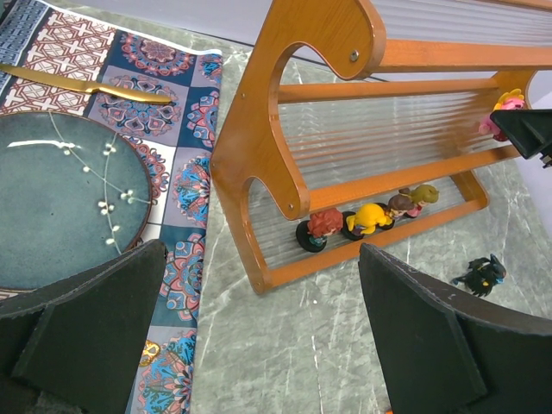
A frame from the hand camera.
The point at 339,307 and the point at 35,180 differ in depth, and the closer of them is the point at 35,180.
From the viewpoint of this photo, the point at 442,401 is 78 millimeters away.
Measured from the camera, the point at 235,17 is 569 millimeters away.
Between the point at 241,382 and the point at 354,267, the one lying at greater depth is the point at 354,267.
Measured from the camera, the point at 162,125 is 471 millimeters away.
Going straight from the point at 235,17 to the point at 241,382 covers 554 millimeters.
